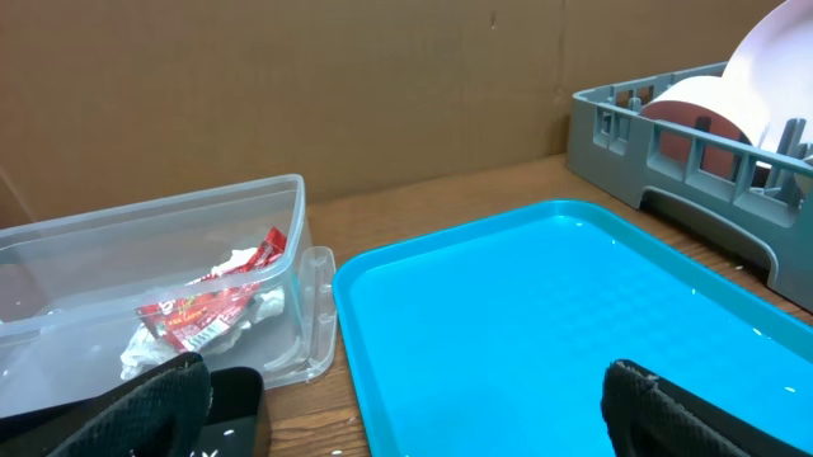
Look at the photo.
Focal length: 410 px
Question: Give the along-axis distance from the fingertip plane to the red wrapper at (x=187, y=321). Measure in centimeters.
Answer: 15 centimeters

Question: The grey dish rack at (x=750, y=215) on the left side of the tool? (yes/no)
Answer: no

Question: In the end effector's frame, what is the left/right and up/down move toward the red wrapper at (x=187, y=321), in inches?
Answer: 6 inches left, 4 inches down

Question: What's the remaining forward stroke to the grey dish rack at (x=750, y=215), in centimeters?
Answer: 24 centimeters

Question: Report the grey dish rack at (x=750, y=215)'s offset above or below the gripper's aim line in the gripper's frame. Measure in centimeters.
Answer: 7 centimeters down

